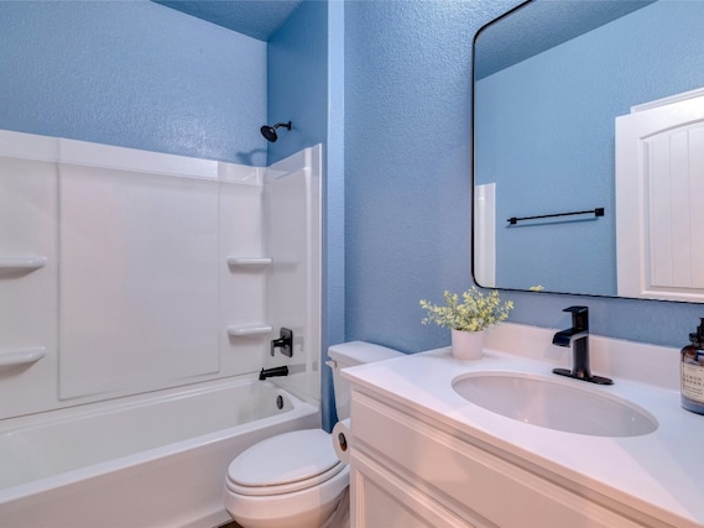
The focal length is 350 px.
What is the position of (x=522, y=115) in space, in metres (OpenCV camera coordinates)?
(0.51, -0.44, 1.05)

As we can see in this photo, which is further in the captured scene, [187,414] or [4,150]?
[187,414]

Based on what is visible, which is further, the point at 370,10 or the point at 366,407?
the point at 370,10

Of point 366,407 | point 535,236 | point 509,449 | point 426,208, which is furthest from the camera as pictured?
point 426,208

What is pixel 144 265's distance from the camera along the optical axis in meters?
1.79

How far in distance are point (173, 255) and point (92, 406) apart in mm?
794

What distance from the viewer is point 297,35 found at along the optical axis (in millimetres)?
1902

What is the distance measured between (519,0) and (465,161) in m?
0.47

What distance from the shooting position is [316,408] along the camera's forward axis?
1.64m

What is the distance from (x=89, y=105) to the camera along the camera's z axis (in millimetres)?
1710

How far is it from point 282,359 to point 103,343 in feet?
2.81

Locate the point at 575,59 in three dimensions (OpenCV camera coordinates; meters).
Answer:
(0.59, -0.54, 0.93)

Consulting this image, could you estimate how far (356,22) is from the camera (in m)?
1.64

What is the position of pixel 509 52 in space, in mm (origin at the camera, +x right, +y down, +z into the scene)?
(473, -637, 1065)

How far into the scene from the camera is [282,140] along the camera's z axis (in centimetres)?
204

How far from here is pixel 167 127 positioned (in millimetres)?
1905

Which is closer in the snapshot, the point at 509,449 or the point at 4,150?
the point at 509,449

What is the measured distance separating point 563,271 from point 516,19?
76cm

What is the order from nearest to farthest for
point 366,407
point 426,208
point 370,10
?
point 366,407
point 426,208
point 370,10

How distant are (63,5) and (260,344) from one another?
6.29 ft

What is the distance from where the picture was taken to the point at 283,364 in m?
1.94

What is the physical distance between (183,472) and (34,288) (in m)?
1.04

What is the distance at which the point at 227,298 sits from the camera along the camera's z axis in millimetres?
2033
